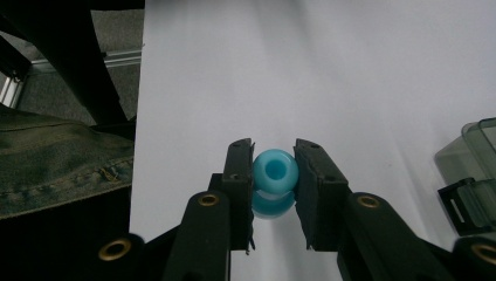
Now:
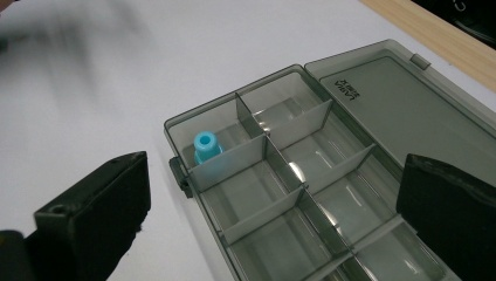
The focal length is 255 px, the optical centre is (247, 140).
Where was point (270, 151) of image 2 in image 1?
out of view
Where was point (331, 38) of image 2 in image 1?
out of view
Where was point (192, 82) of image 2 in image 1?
[442, 66]
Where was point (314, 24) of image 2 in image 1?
out of view
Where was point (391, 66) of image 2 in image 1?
out of view
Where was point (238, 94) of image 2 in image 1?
out of view
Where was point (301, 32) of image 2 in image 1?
out of view
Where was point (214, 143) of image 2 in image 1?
out of view
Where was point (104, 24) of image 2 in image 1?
out of view
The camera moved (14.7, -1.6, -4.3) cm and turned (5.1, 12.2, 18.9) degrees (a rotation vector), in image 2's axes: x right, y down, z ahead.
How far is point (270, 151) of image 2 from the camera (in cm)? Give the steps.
Same point in image 1: out of view, so can't triangulate
Estimated depth: about 20.0 cm
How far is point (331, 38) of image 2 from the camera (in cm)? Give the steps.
Same point in image 1: out of view, so can't triangulate
Estimated depth: about 30.9 cm
